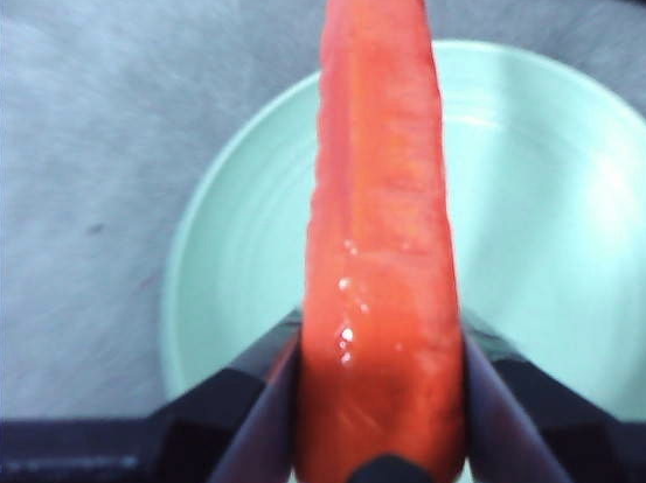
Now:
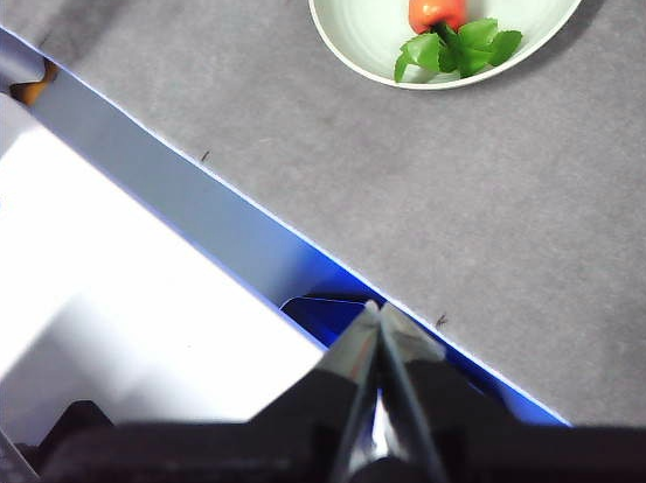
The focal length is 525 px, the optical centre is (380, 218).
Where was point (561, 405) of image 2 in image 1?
out of view
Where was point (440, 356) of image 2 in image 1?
on the gripper
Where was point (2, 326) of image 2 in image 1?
out of view
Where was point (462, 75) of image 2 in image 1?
out of view
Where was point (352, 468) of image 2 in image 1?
on the gripper
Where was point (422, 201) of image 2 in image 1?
out of view
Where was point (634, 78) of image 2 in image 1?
out of view
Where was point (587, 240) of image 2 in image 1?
out of view
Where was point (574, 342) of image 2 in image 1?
out of view
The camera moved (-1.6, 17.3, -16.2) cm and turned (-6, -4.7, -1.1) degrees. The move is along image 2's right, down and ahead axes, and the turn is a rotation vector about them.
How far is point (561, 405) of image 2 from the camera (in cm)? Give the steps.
In image 1: out of view, so can't triangulate
Estimated depth ~ 29.8 cm
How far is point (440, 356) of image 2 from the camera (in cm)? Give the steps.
In image 1: it moves with the camera, so can't triangulate
Estimated depth ~ 10.5 cm
